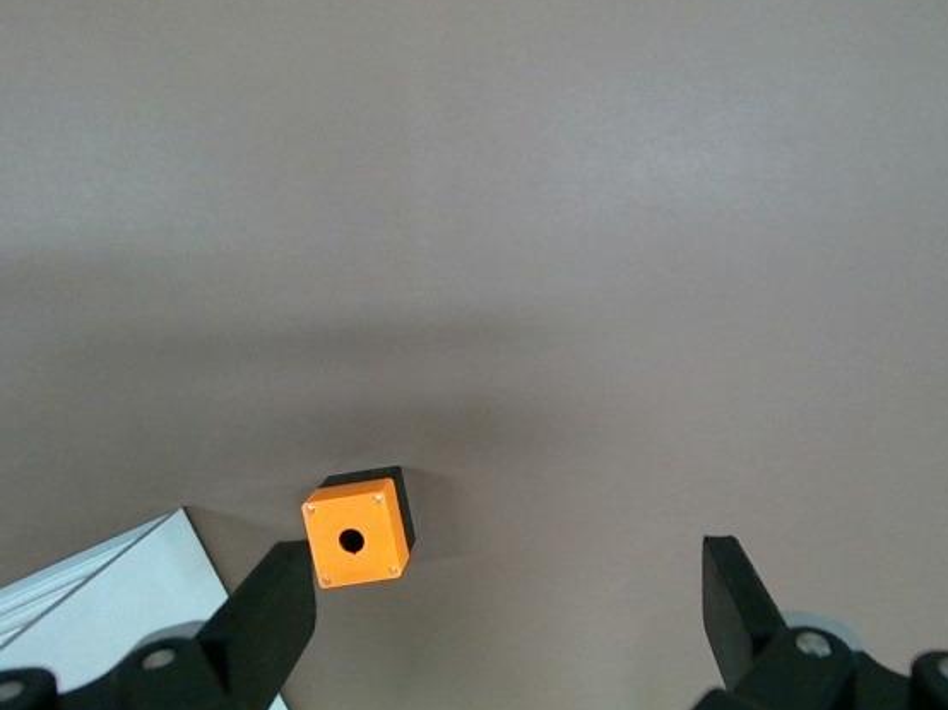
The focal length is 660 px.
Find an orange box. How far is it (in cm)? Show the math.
Pixel: (360, 526)
Edges: (348, 475), (369, 580)
Size in pixels = √((369 − 348)² + (580 − 475)²) = 107 px
Physical size ≈ 9.3 cm
Distance from the camera = focal length × physical size / size in pixels = 660 × 9.3 / 107 = 57.4 cm
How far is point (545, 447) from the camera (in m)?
0.61
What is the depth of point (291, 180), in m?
0.58
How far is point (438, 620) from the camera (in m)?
0.63
